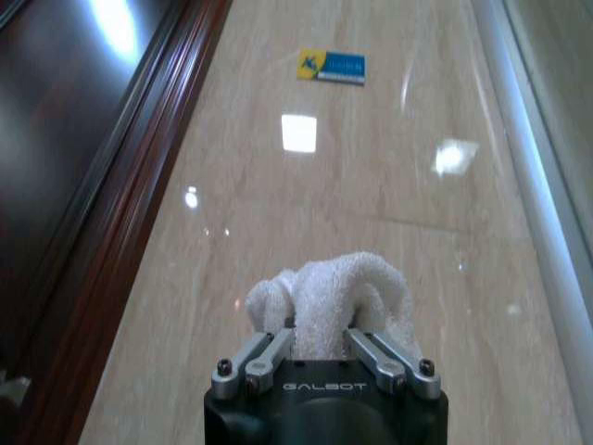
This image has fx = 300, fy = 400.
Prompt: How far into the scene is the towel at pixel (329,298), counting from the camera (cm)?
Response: ~18.1 centimetres.

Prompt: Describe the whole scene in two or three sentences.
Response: A black and silver gripper holds a bunched-up whitish cloth against a glossy beige surface with a marble-like pattern. A small blue and yellow item lies farther up the surface, and bright lights are reflected in it. Dark reddish-brown wood trim runs along the left side, and a pale metallic-looking strip runs along the right.

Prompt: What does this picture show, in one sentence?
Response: It shows a robot gripper with a pale, fluffy cloth between its fingers, in front of a shiny beige surface.

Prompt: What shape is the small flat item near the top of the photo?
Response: It is rectangular.

